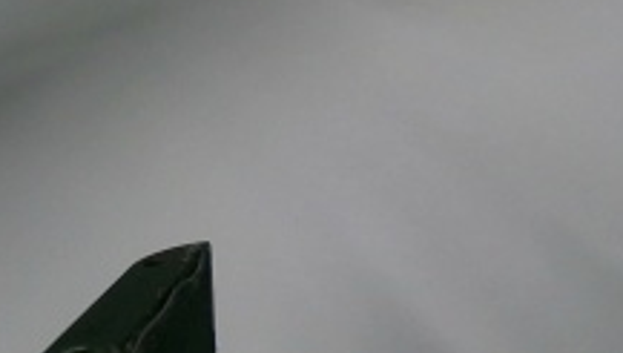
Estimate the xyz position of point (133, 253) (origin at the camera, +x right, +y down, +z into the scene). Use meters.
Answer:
(-0.066, 0.029, 0.235)

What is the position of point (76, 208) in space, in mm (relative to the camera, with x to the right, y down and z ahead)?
(-95, 13, 261)

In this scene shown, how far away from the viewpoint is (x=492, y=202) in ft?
0.667

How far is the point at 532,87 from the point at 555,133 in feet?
0.082

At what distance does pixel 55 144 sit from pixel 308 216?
5.36 inches

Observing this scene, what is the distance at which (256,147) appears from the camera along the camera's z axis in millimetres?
253

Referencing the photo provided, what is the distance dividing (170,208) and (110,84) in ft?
0.308

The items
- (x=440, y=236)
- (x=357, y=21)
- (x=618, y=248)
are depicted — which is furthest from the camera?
(x=357, y=21)

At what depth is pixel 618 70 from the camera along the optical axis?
0.225m

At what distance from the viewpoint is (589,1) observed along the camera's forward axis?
25.3cm

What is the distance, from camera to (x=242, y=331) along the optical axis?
200 millimetres

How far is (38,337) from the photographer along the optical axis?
22.3cm

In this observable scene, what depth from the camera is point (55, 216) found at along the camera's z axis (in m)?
0.261

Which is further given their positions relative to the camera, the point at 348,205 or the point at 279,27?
the point at 279,27

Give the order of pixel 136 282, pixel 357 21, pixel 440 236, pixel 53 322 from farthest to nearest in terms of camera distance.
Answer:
pixel 357 21 → pixel 53 322 → pixel 440 236 → pixel 136 282

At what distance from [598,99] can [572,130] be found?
0.018m

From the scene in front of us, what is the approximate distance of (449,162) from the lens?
220mm

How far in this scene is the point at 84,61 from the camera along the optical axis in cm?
32.9

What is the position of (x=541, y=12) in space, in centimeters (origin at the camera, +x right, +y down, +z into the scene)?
(9.5, -6.7, 25.6)

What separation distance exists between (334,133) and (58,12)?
20.7 cm

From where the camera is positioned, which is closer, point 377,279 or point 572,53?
point 377,279
